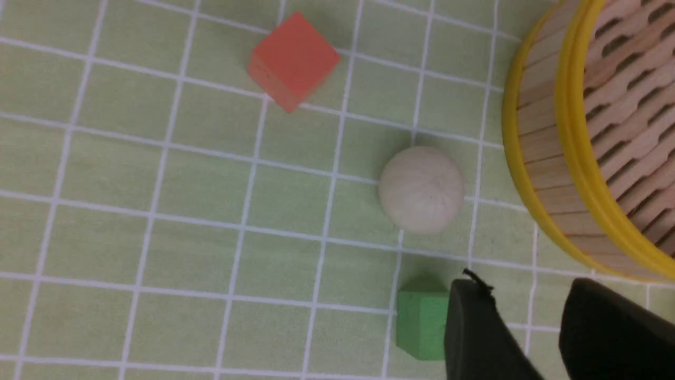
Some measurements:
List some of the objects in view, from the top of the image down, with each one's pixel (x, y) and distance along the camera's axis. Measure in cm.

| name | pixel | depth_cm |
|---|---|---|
| red block | [291, 62] | 25.3 |
| woven basket | [588, 122] | 31.5 |
| white round object | [421, 189] | 26.7 |
| green block | [422, 303] | 26.1 |

